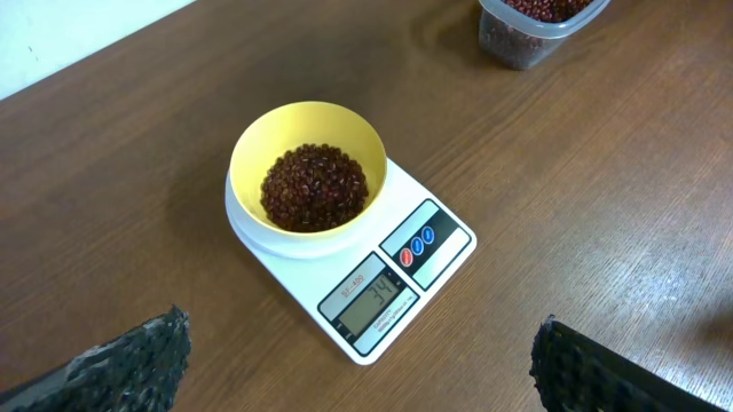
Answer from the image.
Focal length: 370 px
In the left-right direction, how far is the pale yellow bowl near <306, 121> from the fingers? 5.2 cm to the left to line up with the pale yellow bowl near <306, 121>.
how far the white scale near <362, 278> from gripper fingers It measures 21.7 cm.
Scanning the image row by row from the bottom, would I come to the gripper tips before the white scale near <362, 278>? Yes.
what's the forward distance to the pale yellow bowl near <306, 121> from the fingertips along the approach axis Around 25.0 cm to go.
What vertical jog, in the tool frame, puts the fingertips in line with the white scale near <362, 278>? The up/down move of the end effector in its own frame that lines it up with the white scale near <362, 278> is 11.9 cm down.
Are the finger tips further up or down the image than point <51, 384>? The finger tips are further up in the image.
